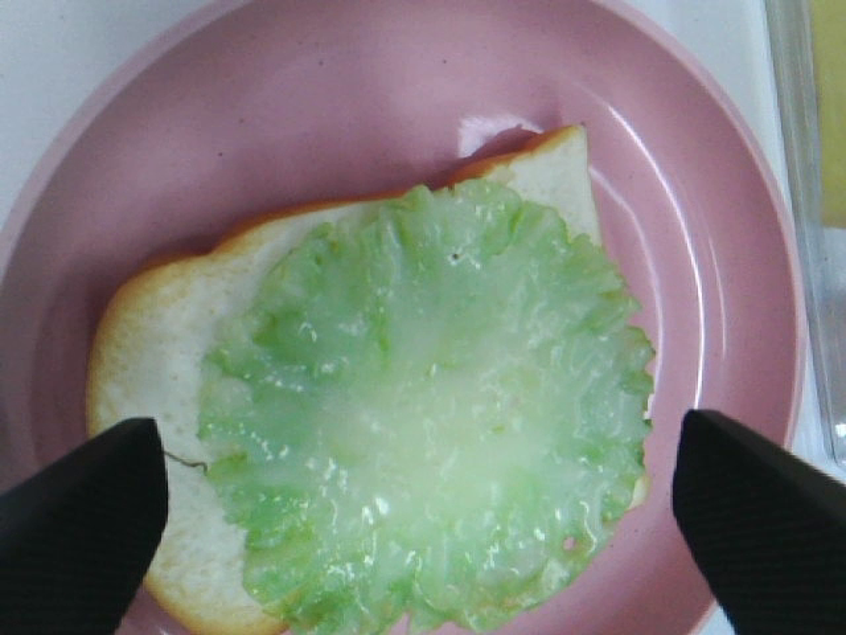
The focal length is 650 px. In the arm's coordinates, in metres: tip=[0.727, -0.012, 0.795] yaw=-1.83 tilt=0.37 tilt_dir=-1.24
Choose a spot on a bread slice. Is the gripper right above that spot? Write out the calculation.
Bread slice: at (160, 323)
Going straight down, the gripper lands at: (371, 398)
Error right in the image ≈ -0.046 m
Error up in the image ≈ 0.020 m
Image right, in the arm's axes = (cos(yaw), sin(yaw)) = (cos(-1.83), sin(-1.83)) = (-0.256, -0.967)
Image up, in the arm's axes = (-sin(yaw), cos(yaw)) = (0.967, -0.256)
Move = error right · image right + error up · image up = -0.046 · (-0.256, -0.967) + 0.020 · (0.967, -0.256) = (0.031, 0.039) m
Goal = tip + move = (0.727, -0.012) + (0.031, 0.039) = (0.758, 0.027) m
Distance to move = √(0.031² + 0.039²) = 0.050 m
Lined up (within 0.02 m)? 0.050 ≥ 0.02, so no
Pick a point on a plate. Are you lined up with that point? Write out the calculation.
Plate: at (266, 106)
Going straight down, the gripper lands at: (371, 398)
Error right in the image ≈ -0.021 m
Error up in the image ≈ 0.068 m
Image right, in the arm's axes = (cos(yaw), sin(yaw)) = (cos(-1.83), sin(-1.83)) = (-0.256, -0.967)
Image up, in the arm's axes = (-sin(yaw), cos(yaw)) = (0.967, -0.256)
Move = error right · image right + error up · image up = -0.021 · (-0.256, -0.967) + 0.068 · (0.967, -0.256) = (0.071, 0.003) m
Goal = tip + move = (0.727, -0.012) + (0.071, 0.003) = (0.798, -0.009) m
Distance to move = √(0.071² + 0.003²) = 0.071 m
Lined up (within 0.02 m)? 0.071 ≥ 0.02, so no
